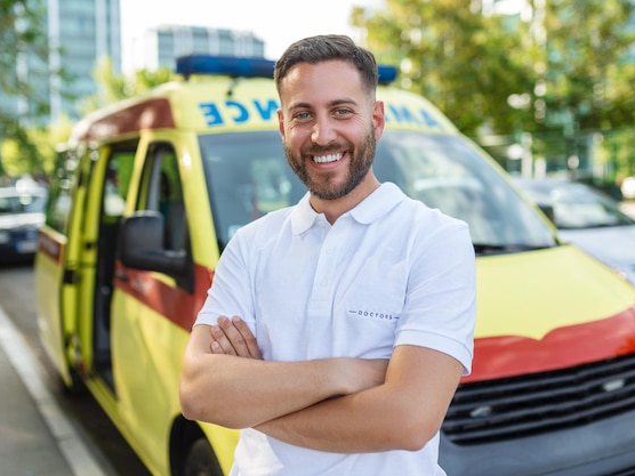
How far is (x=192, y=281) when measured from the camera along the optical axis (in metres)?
3.03

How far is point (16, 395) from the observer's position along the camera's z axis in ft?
19.3

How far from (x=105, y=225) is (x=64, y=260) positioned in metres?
0.37

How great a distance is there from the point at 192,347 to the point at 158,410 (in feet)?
4.79

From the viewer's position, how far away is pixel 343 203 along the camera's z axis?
73.5 inches

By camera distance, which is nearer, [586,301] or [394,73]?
[586,301]

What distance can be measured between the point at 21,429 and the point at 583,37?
709 inches

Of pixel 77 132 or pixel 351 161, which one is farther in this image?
pixel 77 132

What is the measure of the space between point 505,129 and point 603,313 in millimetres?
19789

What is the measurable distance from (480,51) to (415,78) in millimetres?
1859

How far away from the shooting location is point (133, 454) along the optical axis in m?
4.62

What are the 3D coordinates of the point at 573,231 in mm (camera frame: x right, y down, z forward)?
(2649, -71, 7836)

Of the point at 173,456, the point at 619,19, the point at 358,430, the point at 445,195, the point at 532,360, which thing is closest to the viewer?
the point at 358,430

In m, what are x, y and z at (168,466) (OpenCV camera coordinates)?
(-0.62, 0.95, 3.17)

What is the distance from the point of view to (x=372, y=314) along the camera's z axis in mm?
1723

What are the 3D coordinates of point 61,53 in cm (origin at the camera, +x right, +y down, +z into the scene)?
(-421, -303, 1247)

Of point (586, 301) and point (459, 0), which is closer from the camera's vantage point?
point (586, 301)

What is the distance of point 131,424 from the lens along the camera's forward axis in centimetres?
374

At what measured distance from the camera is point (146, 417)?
347 cm

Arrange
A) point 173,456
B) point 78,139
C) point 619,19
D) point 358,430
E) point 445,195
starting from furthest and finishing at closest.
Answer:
point 619,19, point 78,139, point 445,195, point 173,456, point 358,430

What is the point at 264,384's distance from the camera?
1729mm

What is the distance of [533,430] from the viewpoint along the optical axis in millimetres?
2513

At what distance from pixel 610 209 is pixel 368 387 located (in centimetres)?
748
